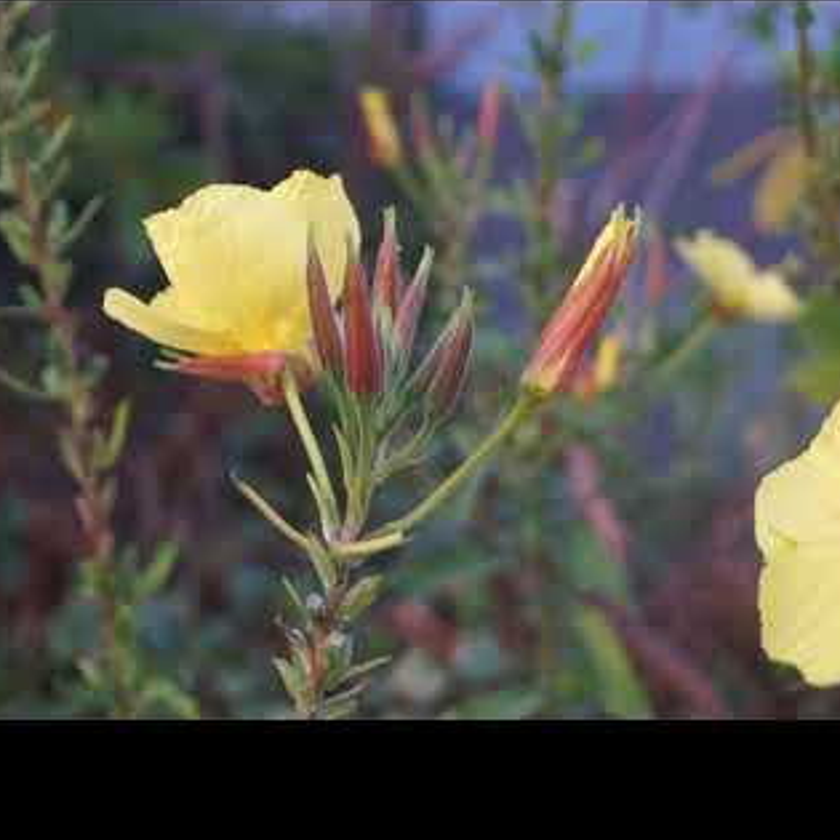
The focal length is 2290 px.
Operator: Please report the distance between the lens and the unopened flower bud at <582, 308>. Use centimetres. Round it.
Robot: The camera is 45 centimetres from the unopened flower bud at <582, 308>.
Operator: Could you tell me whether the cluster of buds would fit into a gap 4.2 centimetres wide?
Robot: yep
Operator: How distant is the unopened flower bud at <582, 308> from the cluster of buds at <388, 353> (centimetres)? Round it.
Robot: My estimate is 4 centimetres.
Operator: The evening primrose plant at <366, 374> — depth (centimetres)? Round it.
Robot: Around 43 centimetres.
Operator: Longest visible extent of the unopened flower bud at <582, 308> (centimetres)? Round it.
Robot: around 4 centimetres
